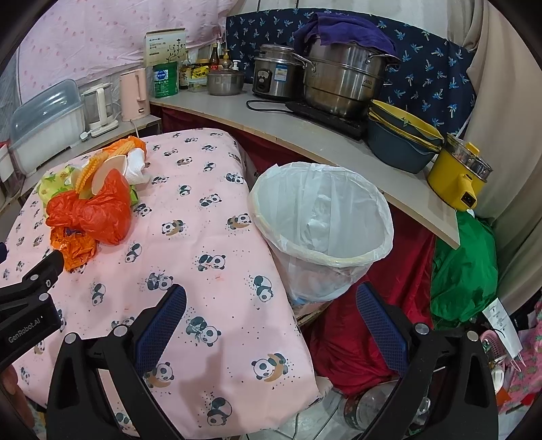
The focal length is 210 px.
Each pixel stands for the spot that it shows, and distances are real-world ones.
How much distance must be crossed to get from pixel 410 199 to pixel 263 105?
0.61m

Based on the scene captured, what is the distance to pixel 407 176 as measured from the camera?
18.55 inches

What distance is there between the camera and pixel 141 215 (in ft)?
0.97

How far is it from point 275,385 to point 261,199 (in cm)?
28.8

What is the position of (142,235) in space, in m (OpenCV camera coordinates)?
(-0.194, 0.011, 0.272)

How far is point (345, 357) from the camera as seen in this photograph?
2.127 feet

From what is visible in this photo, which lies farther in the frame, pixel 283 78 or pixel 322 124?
pixel 283 78

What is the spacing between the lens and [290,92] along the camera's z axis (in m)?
0.76

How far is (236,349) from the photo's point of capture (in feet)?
0.60

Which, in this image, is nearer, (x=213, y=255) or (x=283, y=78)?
(x=213, y=255)

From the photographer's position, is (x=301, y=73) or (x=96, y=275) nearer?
(x=96, y=275)

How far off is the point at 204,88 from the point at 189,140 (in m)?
0.60

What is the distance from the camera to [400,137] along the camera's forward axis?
408mm

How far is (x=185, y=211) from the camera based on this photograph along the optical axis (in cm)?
31.3

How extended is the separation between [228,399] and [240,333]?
0.07 metres

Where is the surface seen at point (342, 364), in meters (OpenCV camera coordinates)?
(0.269, 0.528, 0.653)

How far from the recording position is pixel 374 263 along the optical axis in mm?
576
